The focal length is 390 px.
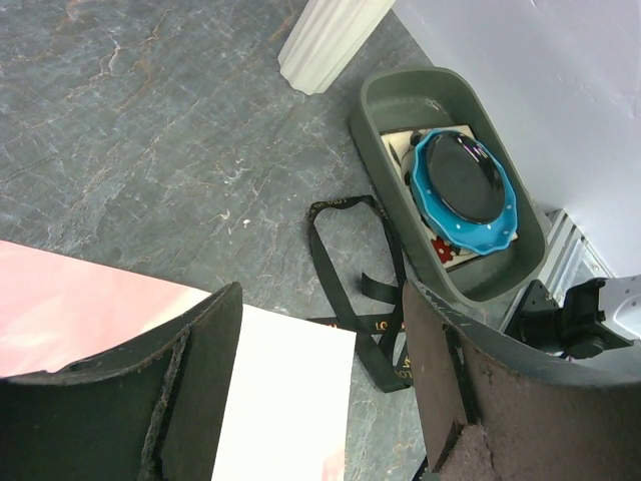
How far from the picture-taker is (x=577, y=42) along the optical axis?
608mm

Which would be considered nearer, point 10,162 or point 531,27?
point 10,162

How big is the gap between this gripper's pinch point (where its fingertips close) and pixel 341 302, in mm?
329

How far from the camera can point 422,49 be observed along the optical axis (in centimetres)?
72.3

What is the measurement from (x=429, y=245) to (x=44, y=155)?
420 millimetres

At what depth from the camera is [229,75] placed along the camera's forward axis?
49.6 centimetres

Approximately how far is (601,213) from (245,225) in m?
0.690

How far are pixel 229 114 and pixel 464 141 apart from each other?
1.136 feet

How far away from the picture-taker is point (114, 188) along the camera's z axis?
389 millimetres

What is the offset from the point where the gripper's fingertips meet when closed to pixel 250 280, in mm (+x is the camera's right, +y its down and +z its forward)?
(-81, 23, 279)

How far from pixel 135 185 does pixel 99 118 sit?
0.264 feet

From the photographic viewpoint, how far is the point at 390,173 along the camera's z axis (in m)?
0.496

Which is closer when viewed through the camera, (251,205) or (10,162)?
(10,162)

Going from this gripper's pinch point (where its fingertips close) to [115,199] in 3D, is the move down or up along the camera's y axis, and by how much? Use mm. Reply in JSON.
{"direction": "up", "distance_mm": 60}

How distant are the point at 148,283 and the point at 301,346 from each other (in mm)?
172

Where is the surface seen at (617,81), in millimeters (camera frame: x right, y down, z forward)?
(457, -251, 609)

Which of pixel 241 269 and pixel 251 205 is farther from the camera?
pixel 251 205

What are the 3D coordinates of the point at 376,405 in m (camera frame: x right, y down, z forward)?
(0.058, 0.191, 0.457)

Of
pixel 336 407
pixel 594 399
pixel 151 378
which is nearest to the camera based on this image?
pixel 594 399

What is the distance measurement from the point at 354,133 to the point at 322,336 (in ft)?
0.926

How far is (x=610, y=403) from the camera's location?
0.145 feet

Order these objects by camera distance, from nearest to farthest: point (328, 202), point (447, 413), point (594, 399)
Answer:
point (594, 399)
point (447, 413)
point (328, 202)

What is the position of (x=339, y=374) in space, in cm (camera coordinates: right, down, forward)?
(1.4, 15.0, 44.4)

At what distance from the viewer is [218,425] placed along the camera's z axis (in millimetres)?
118

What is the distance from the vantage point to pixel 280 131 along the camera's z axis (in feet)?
1.666

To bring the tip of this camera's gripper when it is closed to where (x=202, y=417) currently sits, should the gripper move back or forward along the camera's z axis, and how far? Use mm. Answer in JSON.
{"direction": "back", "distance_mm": 47}

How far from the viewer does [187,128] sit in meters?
0.446
